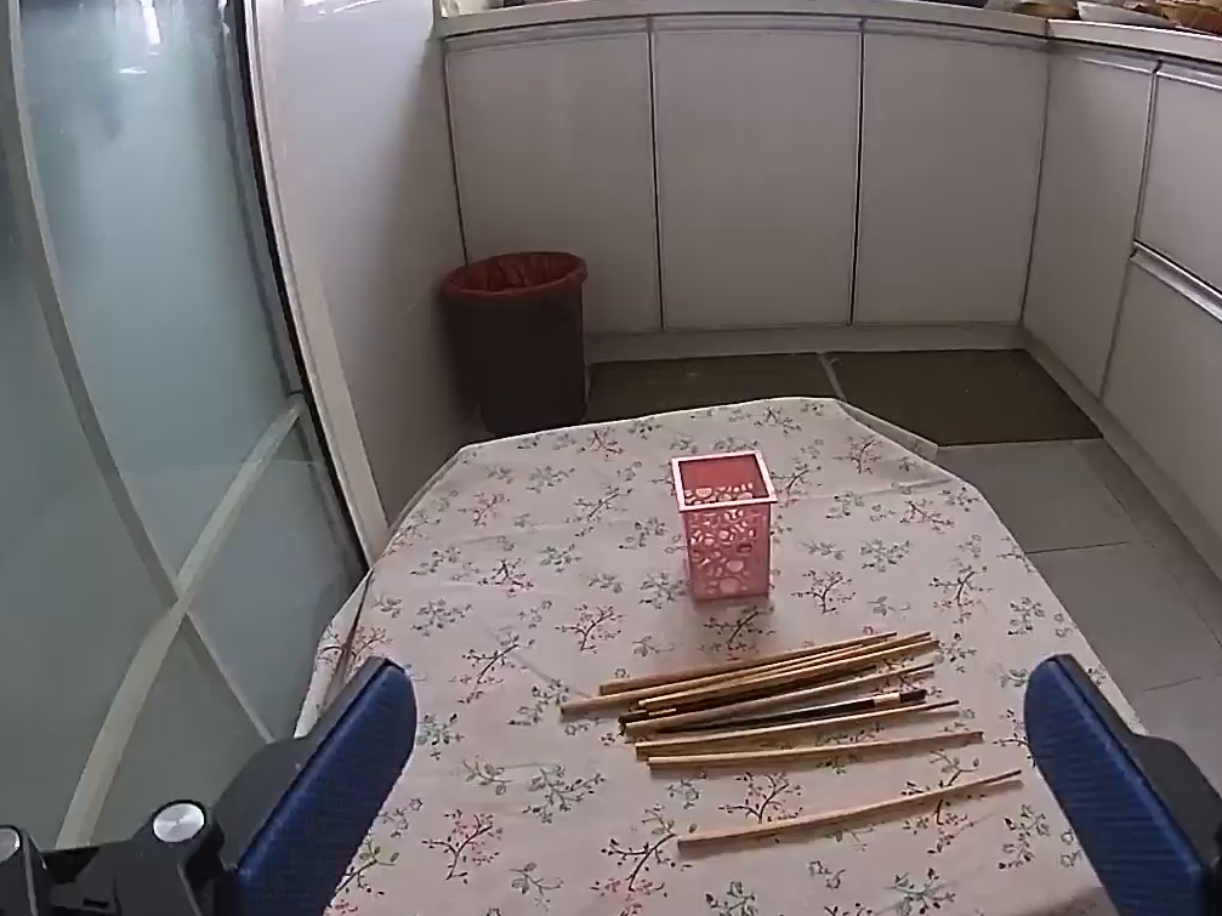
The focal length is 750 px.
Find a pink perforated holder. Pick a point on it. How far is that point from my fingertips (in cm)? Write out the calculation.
Where the fingertips would meet: at (723, 654), depth ≈ 13.1 cm
Pink perforated holder: at (734, 559), depth ≈ 61.9 cm
Forward = object depth − fingertip depth = 61.9 − 13.1 = 48.8 cm
Right of the fingertips ≈ 0.8 cm
Down from the fingertips ≈ 4.8 cm
Total distance = √(forward² + right² + down²) = √(48.8² + 0.8² + 4.8²) = 49.0 cm
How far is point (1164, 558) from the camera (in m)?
1.047
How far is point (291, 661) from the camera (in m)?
0.507
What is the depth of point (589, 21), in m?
1.207
